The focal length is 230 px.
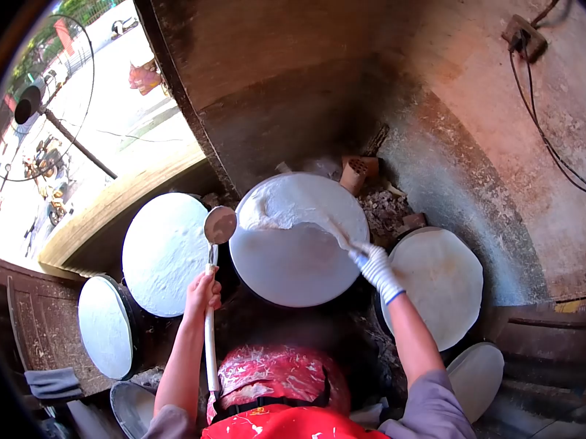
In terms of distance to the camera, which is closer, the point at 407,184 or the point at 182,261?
the point at 182,261

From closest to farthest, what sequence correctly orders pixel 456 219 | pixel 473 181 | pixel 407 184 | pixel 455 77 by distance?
pixel 455 77 → pixel 473 181 → pixel 456 219 → pixel 407 184

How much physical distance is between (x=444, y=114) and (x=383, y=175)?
0.503 meters

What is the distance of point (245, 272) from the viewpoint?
0.564 m

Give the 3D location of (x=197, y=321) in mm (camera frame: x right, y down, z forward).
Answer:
(-190, 195, 377)

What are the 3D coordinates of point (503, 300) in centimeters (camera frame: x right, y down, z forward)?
(81.0, 31.5, 54.1)

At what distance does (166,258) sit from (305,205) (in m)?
0.435

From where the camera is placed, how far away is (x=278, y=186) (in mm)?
628

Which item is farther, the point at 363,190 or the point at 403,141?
the point at 363,190

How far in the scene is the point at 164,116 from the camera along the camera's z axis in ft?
8.288

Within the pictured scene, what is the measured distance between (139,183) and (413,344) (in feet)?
4.122

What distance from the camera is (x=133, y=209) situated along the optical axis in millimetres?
1072

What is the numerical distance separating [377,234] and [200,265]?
67.0cm

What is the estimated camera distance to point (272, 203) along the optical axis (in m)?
0.611

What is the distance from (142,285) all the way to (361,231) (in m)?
0.680

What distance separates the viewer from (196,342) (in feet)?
1.168

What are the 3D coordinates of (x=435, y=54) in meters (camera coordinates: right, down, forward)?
(0.396, -0.495, 0.421)

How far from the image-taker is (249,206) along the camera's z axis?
603 mm

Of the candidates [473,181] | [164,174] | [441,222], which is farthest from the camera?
[164,174]

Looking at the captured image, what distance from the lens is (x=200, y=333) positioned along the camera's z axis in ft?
1.216

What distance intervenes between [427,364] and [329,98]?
913 millimetres

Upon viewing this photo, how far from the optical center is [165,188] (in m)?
1.135

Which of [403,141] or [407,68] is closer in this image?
[407,68]
